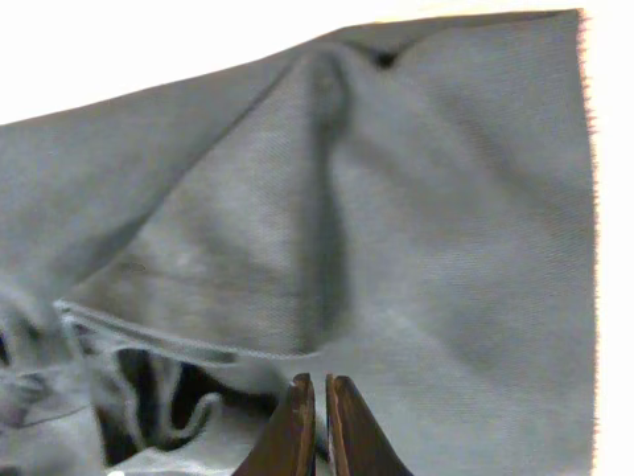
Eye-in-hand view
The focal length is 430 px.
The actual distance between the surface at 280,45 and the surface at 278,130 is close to 2.8 cm.
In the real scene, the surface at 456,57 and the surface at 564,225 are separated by 6.5 cm, point to point.
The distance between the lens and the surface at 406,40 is 13.1 cm.
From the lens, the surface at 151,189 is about 17.5 cm away.
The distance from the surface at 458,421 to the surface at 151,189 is 15.5 cm.
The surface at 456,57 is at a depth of 12.7 cm.
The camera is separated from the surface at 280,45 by 14.2 cm.
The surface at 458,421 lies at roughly 16.9 cm from the camera.
